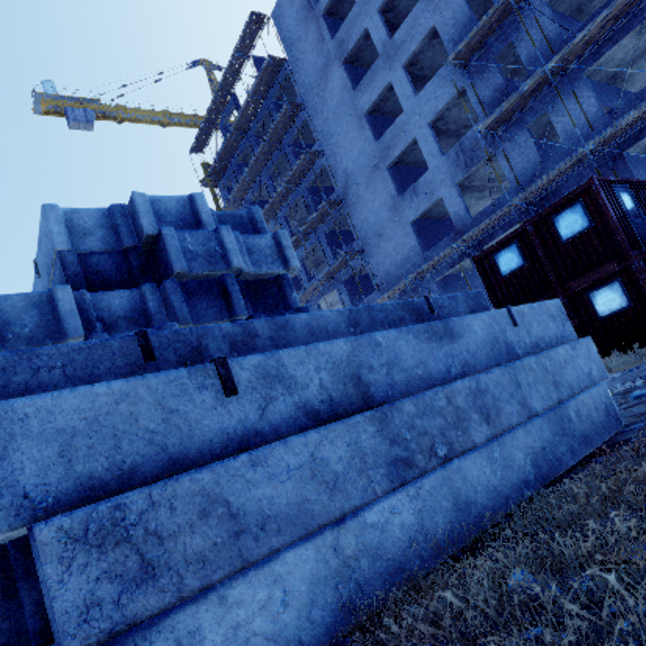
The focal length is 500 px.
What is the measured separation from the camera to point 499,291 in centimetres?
1744

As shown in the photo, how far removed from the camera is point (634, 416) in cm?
400

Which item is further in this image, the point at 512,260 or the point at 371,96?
the point at 371,96

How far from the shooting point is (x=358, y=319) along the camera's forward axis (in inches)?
138

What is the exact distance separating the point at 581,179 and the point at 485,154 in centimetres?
473

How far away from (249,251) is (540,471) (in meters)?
2.91

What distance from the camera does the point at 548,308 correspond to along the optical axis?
154 inches

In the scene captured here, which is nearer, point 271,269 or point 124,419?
point 124,419

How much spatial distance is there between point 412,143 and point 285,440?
102 ft

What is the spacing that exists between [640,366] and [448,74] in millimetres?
23307

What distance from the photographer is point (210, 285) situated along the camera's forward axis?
4122 millimetres

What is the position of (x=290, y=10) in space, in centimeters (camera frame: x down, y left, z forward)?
(-2245, 224, 3755)

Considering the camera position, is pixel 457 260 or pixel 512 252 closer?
pixel 512 252

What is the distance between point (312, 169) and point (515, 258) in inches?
966

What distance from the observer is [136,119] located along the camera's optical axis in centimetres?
6557

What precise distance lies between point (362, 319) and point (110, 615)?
2419 millimetres

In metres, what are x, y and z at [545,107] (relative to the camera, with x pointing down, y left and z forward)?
(-9.98, -10.37, 23.24)

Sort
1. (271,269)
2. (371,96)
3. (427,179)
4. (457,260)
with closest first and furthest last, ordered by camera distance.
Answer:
(271,269) → (457,260) → (427,179) → (371,96)

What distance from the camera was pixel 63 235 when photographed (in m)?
3.79

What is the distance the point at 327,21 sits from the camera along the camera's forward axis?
35.7 metres

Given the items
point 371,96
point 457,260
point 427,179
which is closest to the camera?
point 457,260

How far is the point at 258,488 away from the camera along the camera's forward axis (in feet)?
6.05

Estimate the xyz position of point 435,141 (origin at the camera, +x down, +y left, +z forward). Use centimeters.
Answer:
(-1024, -647, 2867)
